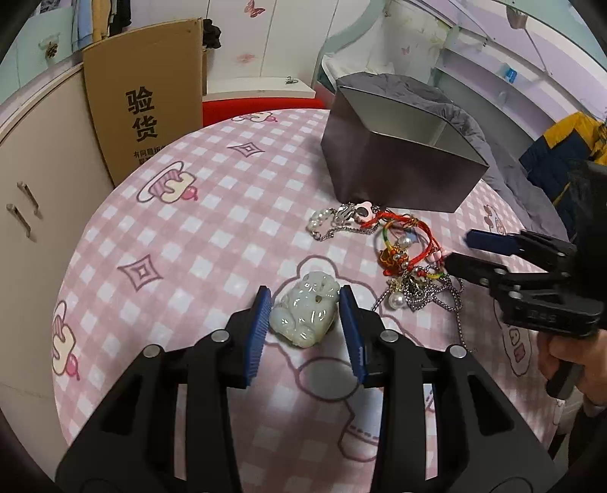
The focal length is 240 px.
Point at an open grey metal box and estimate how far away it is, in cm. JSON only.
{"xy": [395, 152], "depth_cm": 14.7}
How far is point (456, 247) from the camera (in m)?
0.18
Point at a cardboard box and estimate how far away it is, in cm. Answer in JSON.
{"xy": [148, 106], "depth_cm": 59.7}
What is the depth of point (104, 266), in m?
0.11
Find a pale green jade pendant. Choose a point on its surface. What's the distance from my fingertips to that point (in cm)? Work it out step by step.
Where the fingertips would meet: at (304, 295), depth ≈ 13.1 cm
Pale green jade pendant: at (305, 309), depth ≈ 12.1 cm
Ahead = object depth - fingertip depth = 12.1 - 13.1 = -1.0 cm
Right of the fingertips ≈ 0.1 cm
Down from the fingertips ≈ 0.5 cm
Total distance = sqrt(ahead^2 + right^2 + down^2) = sqrt((-1.0)^2 + 0.1^2 + 0.5^2) = 1.1 cm
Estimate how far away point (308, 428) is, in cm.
8.6
